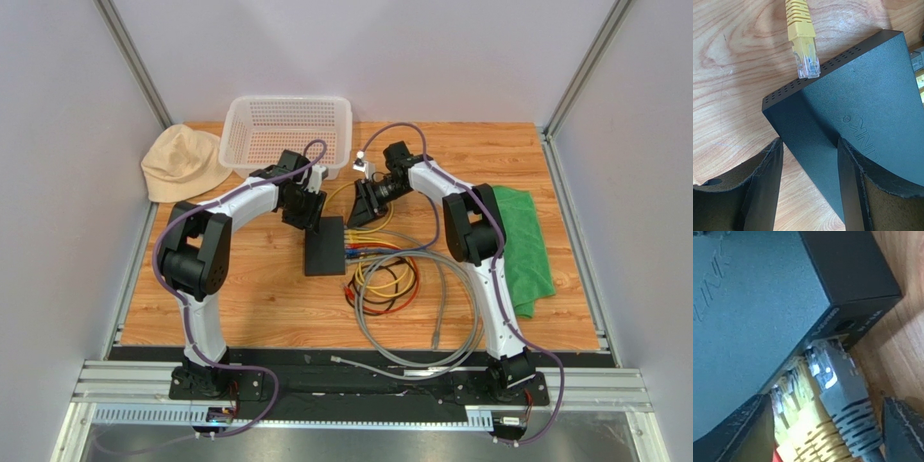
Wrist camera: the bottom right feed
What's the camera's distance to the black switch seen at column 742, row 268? 16.8 cm
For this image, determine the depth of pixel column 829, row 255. 13.7 cm
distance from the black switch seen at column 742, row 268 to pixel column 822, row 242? 3.9 cm
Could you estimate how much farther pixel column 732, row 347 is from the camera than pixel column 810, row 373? 2.9 cm
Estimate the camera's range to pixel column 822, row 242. 13.8 cm
